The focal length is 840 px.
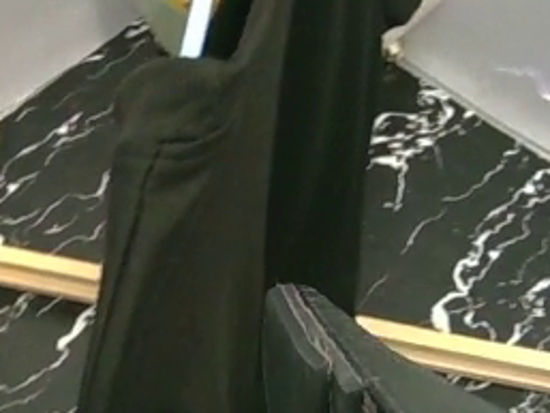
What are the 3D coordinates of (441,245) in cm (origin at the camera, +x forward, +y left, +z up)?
(66.2, -12.5, -2.9)

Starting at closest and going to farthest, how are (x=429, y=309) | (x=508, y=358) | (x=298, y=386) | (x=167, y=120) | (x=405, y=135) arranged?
(x=298, y=386) → (x=167, y=120) → (x=508, y=358) → (x=429, y=309) → (x=405, y=135)

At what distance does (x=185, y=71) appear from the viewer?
7.46 inches

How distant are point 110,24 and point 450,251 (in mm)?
368

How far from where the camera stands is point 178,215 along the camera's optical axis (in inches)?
7.64

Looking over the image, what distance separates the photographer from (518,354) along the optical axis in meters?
0.57

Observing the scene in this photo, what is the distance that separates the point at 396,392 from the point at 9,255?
21.62 inches

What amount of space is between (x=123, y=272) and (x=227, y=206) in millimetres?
37

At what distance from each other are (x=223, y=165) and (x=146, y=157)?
0.02m

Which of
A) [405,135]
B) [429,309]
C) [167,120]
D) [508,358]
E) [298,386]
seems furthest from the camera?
[405,135]

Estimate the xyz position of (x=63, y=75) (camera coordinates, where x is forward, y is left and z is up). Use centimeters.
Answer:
(74.8, 19.3, 11.9)

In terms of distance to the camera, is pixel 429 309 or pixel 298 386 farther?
pixel 429 309

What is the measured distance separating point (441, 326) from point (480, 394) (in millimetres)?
54

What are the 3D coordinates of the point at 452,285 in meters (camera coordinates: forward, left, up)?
(0.644, -0.129, -0.058)

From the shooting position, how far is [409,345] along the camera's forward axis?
1.911 feet

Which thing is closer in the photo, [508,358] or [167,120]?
[167,120]

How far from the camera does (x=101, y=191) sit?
682 mm

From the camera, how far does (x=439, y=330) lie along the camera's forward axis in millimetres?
624

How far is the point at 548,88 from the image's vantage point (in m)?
0.69

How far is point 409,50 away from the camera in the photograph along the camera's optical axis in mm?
759

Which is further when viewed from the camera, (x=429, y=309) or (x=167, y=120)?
(x=429, y=309)

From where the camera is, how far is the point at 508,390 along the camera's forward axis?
1.971ft

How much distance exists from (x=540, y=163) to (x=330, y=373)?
2.078 feet
